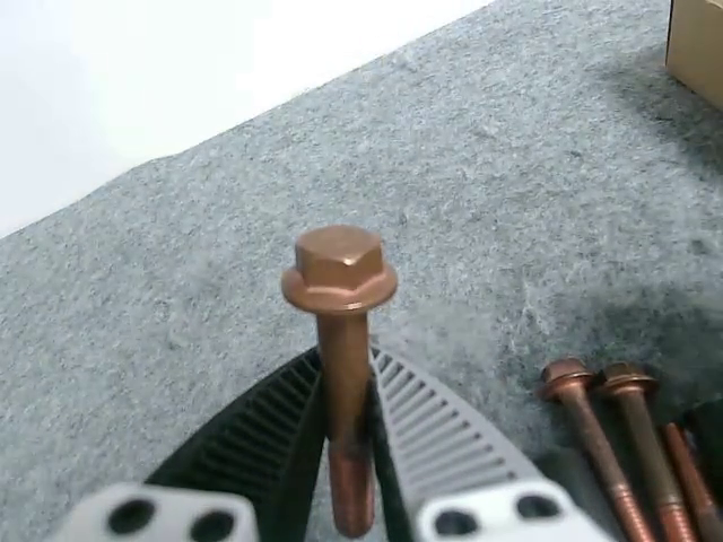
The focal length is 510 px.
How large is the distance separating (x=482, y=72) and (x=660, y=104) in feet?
0.387

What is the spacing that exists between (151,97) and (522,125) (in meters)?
0.281

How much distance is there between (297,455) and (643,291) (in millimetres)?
165

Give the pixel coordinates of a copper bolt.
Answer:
(340, 340)

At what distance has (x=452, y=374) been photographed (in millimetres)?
207

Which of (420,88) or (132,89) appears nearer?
(420,88)

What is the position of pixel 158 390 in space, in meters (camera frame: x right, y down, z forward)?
(-0.102, 0.060, 0.257)

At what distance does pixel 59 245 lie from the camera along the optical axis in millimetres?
392

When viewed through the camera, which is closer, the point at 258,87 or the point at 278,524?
the point at 278,524

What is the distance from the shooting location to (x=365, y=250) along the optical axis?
0.100 m

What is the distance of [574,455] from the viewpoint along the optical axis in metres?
0.163

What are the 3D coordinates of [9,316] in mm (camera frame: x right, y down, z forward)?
(-241, 31, 351)

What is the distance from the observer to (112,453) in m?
0.241

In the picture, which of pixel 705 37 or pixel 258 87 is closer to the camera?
pixel 705 37

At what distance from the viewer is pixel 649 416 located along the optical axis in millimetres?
164

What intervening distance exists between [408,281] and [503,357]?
0.204ft

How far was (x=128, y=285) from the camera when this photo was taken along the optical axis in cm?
32.6

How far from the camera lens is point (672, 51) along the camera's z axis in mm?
266
